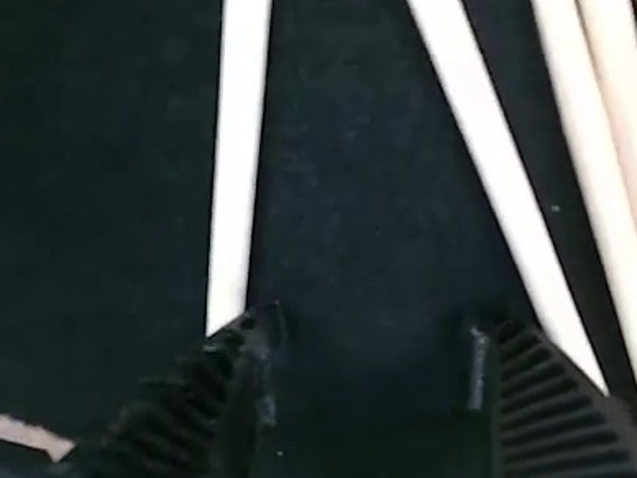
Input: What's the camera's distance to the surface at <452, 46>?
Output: about 9.6 cm
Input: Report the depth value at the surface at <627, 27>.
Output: about 9.3 cm
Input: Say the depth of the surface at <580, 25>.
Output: about 9.4 cm
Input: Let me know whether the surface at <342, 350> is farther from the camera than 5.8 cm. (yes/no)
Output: yes
